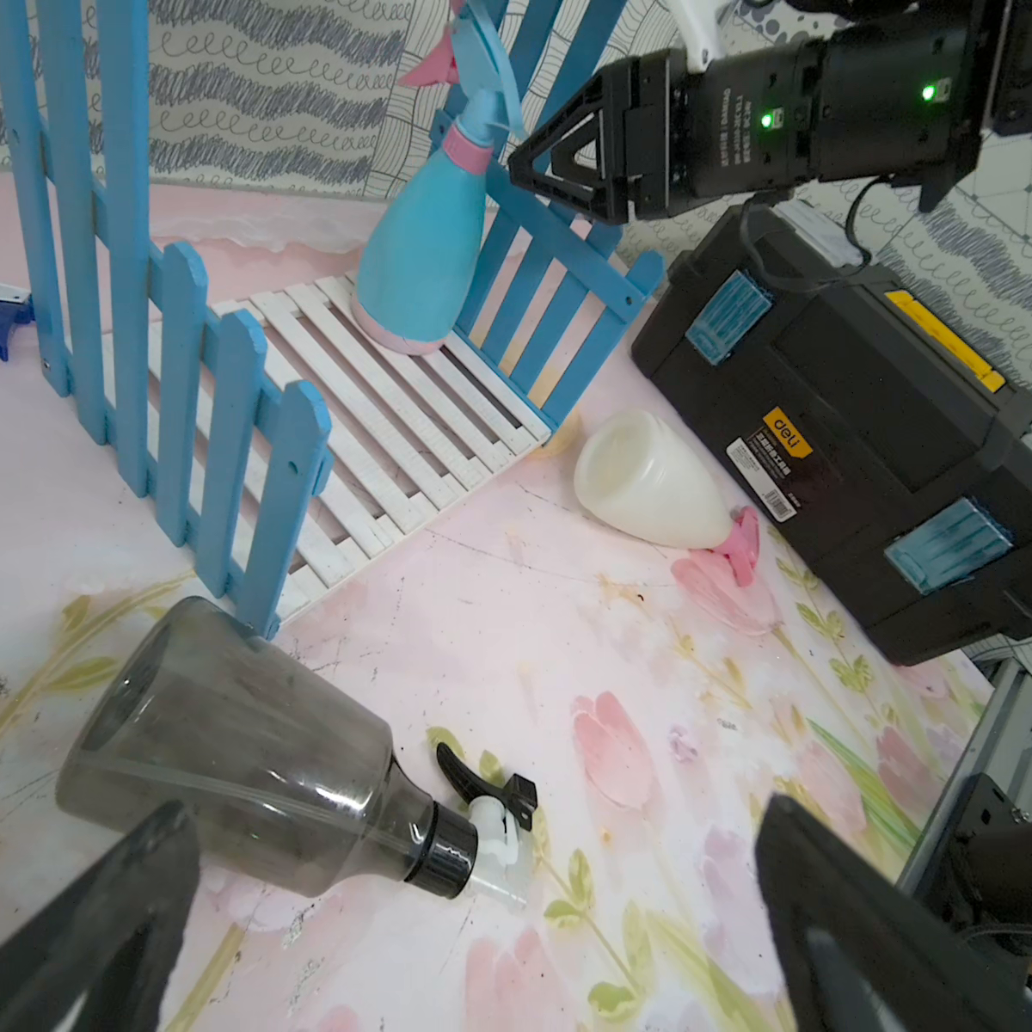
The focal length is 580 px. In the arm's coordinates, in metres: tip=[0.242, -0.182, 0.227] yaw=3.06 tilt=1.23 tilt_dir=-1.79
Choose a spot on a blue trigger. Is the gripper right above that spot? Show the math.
Blue trigger: at (3, 313)
Going straight down, the gripper lands at: (295, 970)
Offset right in the picture ~ -0.228 m
Offset up in the picture ~ 0.274 m
Picture right, in the arm's axes = (cos(yaw), sin(yaw)) = (cos(3.06), sin(3.06)) = (-0.997, 0.082)
Picture up, in the arm's axes = (-sin(yaw), cos(yaw)) = (-0.082, -0.997)
Move = offset right * picture right + offset up * picture up = -0.228 * (-0.997, 0.082) + 0.274 * (-0.082, -0.997) = (0.205, -0.292) m
Target = tip + move = (0.242, -0.182) + (0.205, -0.292) = (0.447, -0.474) m
Length of the move = sqrt(0.205**2 + (-0.292)**2) = 0.357 m
Lined up (within 0.02 m)? 0.357 >= 0.02, so no
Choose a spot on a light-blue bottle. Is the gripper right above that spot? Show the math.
Light-blue bottle: at (415, 270)
Going straight down, the gripper lands at: (295, 970)
Offset right in the picture ~ -0.005 m, after correcting for the viewing angle (in raw pixels, the point is right of the landing spot)
Offset up in the picture ~ 0.359 m
Picture right, in the arm's axes = (cos(yaw), sin(yaw)) = (cos(3.06), sin(3.06)) = (-0.997, 0.082)
Picture up, in the arm's axes = (-sin(yaw), cos(yaw)) = (-0.082, -0.997)
Move = offset right * picture right + offset up * picture up = -0.005 * (-0.997, 0.082) + 0.359 * (-0.082, -0.997) = (-0.024, -0.358) m
Target = tip + move = (0.242, -0.182) + (-0.024, -0.358) = (0.218, -0.540) m
Length of the move = sqrt((-0.024)**2 + (-0.358)**2) = 0.359 m
Lined up (within 0.02 m)? 0.359 >= 0.02, so no
